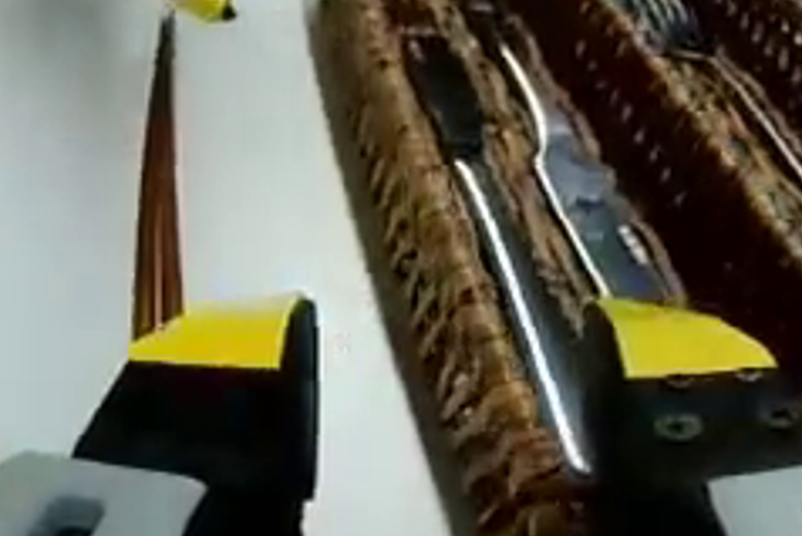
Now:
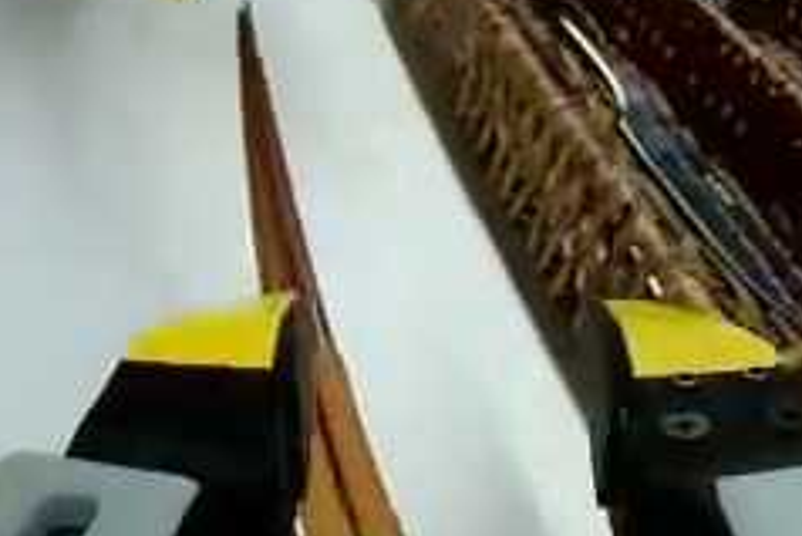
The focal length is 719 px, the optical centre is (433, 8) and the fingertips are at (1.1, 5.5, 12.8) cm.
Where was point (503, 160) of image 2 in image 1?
[391, 199]
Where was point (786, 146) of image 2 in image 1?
[710, 197]
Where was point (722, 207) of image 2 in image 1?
[634, 266]
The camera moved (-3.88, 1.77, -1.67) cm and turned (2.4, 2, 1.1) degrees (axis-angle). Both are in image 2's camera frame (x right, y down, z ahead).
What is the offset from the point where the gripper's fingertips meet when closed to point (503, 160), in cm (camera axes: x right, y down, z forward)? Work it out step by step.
Match in image 1: (391, 199)
Lens distortion: small
With the camera's turn undone = (391, 199) rotated by (-2.4, -2, -1.1) degrees = (369, 233)
Shift in x = 369 - 503 = -134 px
Pixels from centre = 369 - 433 = -64 px
Depth = (focal length * move right - pixels from centre * move ahead) / shift = (719 * (-3.88) - (-64) * (-1.67)) / (-134) = (-2789.72 - 106.88) / (-134) = -2896.6 / (-134) = 21.6 cm
Right of the camera = (x - centre x) * depth / focal length = (503 - 433) * 21.6 / 719 = 2.1 cm
Down from the camera = (y - centre y) * depth / focal length = (160 - 8) * 21.6 / 719 = 4.6 cm
From the fingertips = (right, down, depth) - fingertips = (2.1, 4.6, 21.6) - (1.1, 5.5, 12.8) = (1.0, -0.9, 8.8) cm
Would the fingertips close on that exact spot? no
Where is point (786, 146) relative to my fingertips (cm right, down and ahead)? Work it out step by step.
Match in image 1: (710, 197)
Lens distortion: too large to triangulate
Depth ~ 20.5 cm
Right of the camera ~ 11.2 cm
Down from the camera ~ 4.4 cm
From the fingertips = (right, down, depth) - fingertips = (11.2, 4.4, 20.5) - (1.1, 5.5, 12.8) = (10.1, -1.1, 7.7) cm
Would the fingertips close on that exact spot? no
